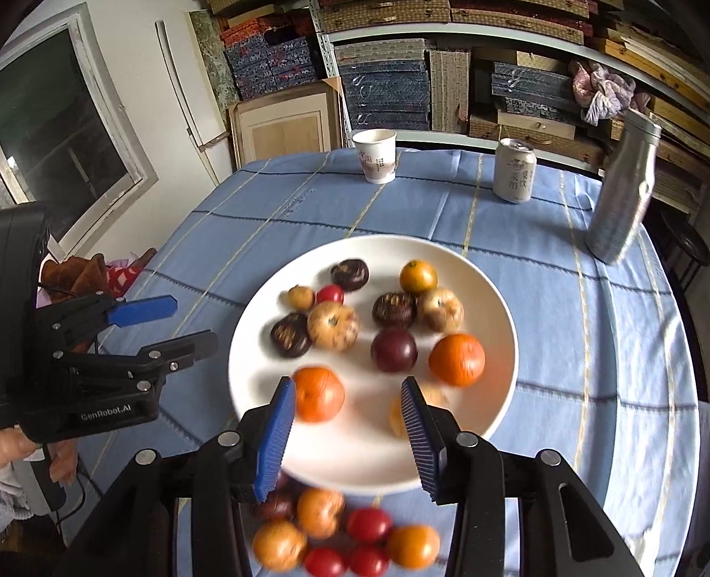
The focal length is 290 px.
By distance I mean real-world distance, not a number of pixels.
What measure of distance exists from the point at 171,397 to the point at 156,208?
1.254 m

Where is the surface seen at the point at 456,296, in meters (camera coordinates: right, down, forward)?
(0.093, 0.007, 0.257)

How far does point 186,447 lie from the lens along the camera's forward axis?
229 mm

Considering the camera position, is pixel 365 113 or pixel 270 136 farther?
pixel 270 136

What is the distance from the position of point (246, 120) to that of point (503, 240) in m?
1.462

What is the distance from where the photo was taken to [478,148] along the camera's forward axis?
3.659 feet

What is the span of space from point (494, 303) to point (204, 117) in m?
1.628

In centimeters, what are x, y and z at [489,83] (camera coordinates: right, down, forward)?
(57.1, -88.9, 92.2)

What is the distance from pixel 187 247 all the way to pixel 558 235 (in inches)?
23.60

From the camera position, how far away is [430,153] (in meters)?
0.519

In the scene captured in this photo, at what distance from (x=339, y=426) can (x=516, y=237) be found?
0.320 m

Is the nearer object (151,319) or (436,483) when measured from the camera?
(436,483)

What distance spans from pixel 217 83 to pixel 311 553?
1.831 metres

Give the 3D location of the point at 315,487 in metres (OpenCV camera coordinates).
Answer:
(-0.028, 0.142, 0.172)

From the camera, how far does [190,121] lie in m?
1.142

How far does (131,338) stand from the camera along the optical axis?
1.124 feet

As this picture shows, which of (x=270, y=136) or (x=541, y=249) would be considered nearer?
(x=541, y=249)

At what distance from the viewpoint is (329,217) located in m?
0.438

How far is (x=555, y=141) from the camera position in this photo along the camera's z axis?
901 mm

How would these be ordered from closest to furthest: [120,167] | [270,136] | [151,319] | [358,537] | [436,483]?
[436,483] < [358,537] < [151,319] < [120,167] < [270,136]

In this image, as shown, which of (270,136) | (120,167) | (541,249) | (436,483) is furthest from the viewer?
(270,136)

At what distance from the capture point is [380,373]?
24.8 centimetres

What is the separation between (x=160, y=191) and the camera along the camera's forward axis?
113.2cm
